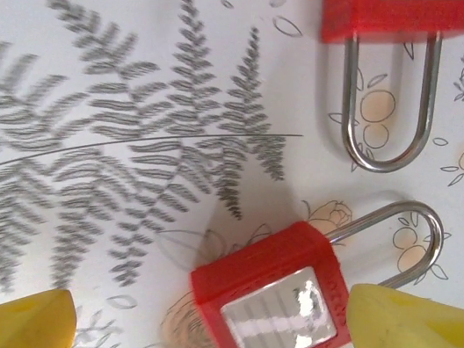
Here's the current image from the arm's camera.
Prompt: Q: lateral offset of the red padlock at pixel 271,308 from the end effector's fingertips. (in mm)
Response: right 18 mm

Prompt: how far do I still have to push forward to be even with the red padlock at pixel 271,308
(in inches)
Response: 0.3 in

